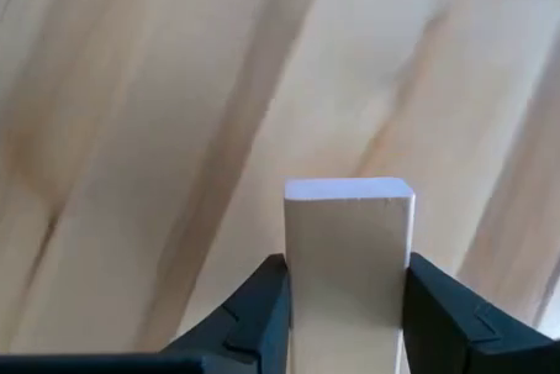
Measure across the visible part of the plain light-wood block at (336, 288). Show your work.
Real size ≈ 2.6 cm
Edges: (292, 288), (402, 288)
Size in the image = 402 - 292 = 110 px
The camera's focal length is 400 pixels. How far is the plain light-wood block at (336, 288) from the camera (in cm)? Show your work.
Depth = focal length * real size / size in the image = 400 * 2.6 / 110 = 9.5 cm
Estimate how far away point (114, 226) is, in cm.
12.3
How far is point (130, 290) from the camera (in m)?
0.127
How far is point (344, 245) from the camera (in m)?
0.090
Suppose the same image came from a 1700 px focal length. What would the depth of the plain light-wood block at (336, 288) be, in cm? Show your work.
Depth = focal length * real size / size in the image = 1700 * 2.6 / 110 = 40.2 cm
